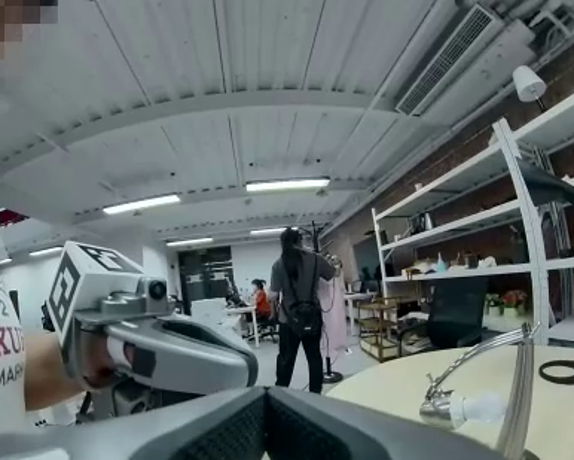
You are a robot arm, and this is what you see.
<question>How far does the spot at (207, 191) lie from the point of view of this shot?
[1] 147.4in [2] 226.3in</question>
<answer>[1] 147.4in</answer>
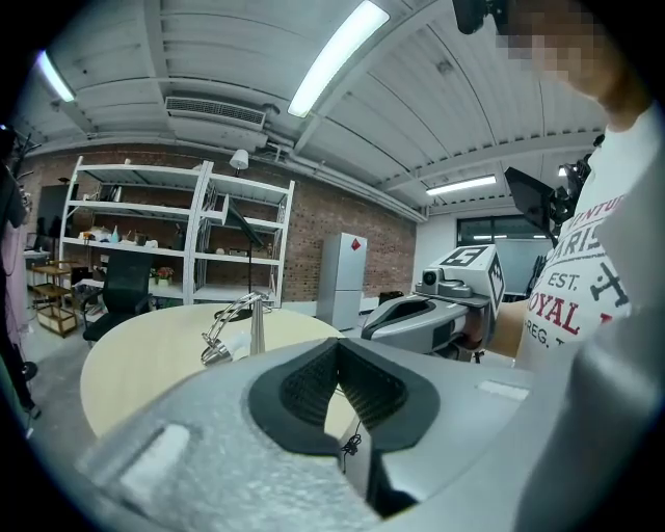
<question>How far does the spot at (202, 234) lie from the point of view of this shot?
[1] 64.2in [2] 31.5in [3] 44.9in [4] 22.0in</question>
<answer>[1] 64.2in</answer>
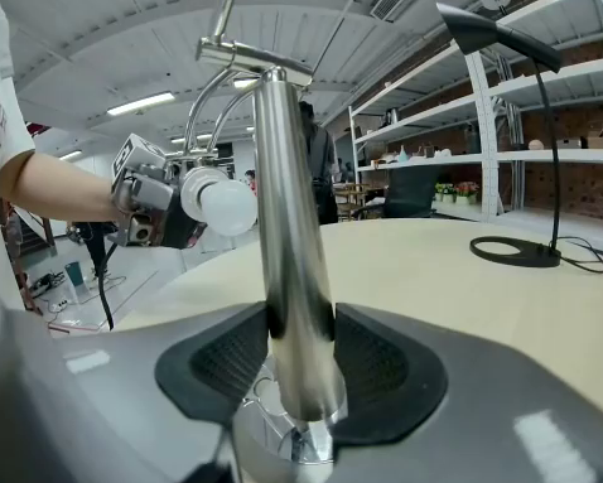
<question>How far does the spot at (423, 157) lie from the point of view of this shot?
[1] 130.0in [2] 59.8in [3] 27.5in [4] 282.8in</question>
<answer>[2] 59.8in</answer>
